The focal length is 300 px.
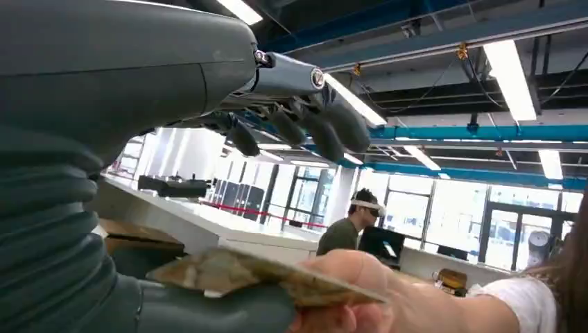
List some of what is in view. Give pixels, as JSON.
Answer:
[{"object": "card", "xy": [263, 274]}]

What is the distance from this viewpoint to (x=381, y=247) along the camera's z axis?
2.667m

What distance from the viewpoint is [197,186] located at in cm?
86.1

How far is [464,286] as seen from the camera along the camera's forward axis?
232.0 centimetres

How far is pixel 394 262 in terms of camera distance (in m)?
2.643

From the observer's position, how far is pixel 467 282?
92.45 inches

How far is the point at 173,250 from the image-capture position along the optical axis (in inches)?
32.65
